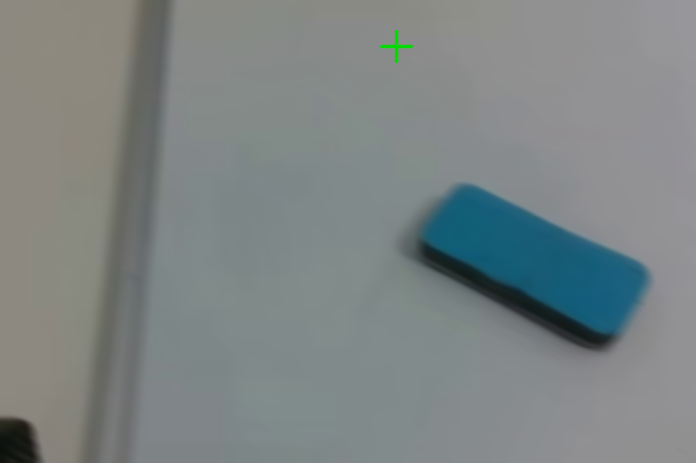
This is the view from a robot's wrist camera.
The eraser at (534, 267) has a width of 0.048 m.
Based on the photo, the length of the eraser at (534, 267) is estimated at 0.106 m.
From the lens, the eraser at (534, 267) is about 0.323 m away.
